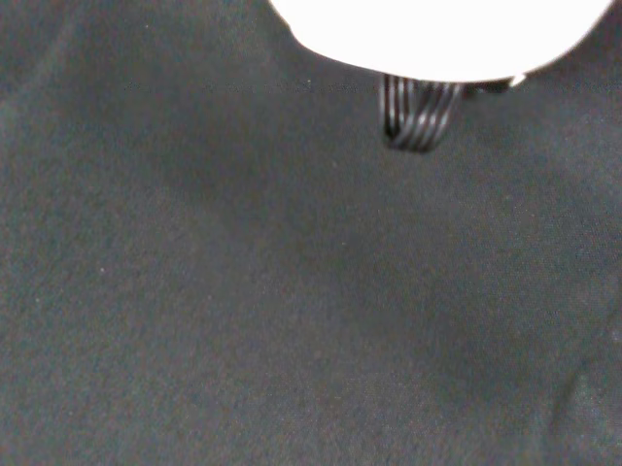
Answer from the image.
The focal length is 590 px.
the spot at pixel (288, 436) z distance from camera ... 0.22m
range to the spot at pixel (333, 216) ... 0.23m
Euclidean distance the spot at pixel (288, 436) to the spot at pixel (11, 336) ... 0.12m
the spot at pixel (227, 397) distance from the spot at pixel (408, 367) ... 0.07m
